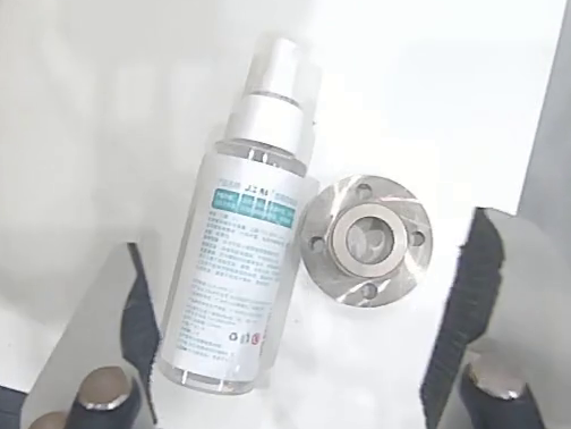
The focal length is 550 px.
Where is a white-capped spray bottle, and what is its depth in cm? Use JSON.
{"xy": [238, 246], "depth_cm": 20.1}
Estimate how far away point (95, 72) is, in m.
0.242
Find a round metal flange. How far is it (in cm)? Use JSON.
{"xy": [364, 234], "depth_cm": 21.9}
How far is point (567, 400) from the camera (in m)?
0.085
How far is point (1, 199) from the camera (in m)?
0.244
